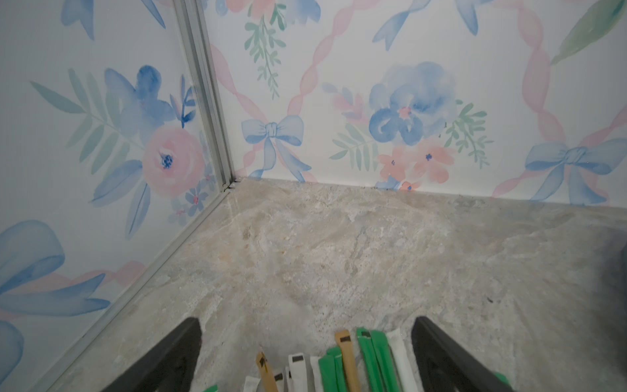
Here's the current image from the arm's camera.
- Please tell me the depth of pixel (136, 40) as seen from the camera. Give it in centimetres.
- About 30.7 cm.
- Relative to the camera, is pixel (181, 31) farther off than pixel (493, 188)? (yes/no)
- No.
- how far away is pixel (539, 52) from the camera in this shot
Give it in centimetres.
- About 34.8 cm.
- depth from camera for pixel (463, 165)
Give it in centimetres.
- About 44.3 cm.
